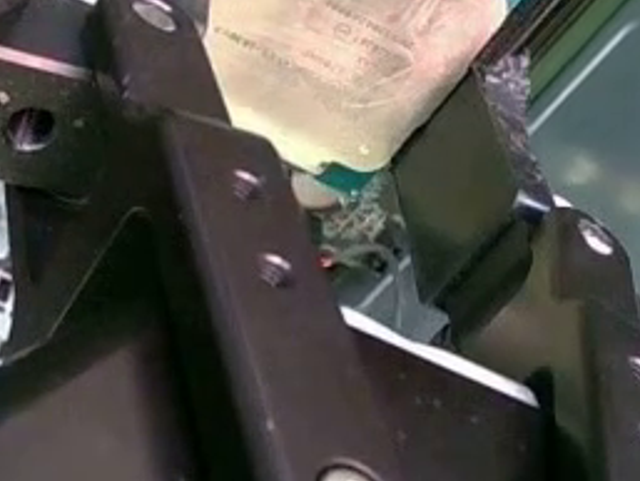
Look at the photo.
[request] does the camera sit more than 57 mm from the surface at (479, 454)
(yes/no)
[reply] Yes
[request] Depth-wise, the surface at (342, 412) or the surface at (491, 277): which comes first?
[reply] The surface at (342, 412)
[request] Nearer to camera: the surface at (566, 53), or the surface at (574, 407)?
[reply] The surface at (574, 407)
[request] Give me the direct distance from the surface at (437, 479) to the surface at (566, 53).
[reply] 236 mm
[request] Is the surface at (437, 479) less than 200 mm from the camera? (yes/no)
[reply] Yes
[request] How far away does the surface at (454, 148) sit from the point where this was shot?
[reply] 147 mm
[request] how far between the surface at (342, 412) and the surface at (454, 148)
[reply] 82 mm
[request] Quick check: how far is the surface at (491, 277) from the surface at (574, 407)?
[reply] 39 mm
